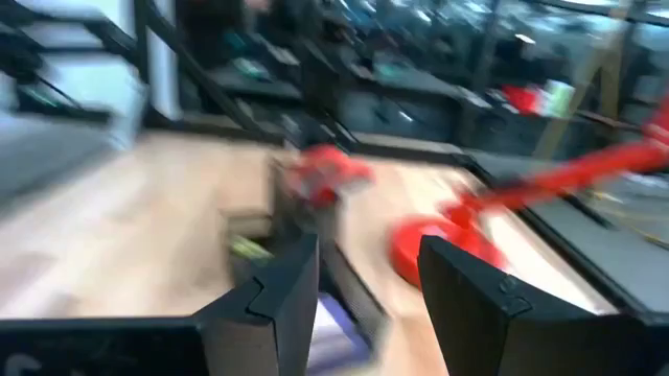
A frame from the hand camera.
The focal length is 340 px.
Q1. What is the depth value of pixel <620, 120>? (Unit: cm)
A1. about 264.2 centimeters

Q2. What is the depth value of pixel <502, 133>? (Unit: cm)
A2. about 389.5 centimeters

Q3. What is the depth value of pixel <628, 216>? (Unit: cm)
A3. about 319.8 centimeters

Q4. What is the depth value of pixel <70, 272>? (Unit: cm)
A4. about 33.3 centimeters

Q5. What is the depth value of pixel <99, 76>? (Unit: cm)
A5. about 70.2 centimeters

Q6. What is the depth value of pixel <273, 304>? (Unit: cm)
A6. about 6.2 centimeters

